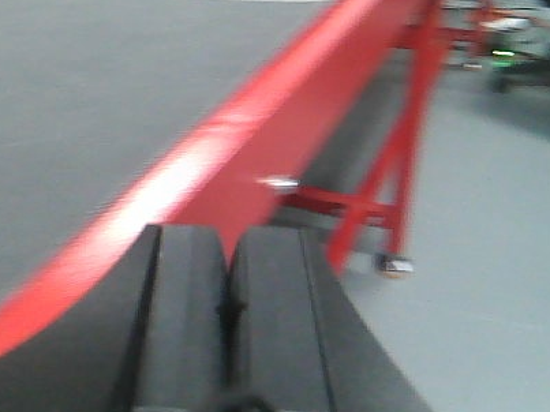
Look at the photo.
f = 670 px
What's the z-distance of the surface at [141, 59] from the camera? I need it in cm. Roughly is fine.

~55 cm.

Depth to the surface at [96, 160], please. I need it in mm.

~410 mm.

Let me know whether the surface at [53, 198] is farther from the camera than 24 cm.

Yes.

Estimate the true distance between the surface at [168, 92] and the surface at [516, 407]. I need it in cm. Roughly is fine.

~105 cm.

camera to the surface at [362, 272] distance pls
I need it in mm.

~1605 mm.

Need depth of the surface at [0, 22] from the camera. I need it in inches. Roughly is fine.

~25 in.

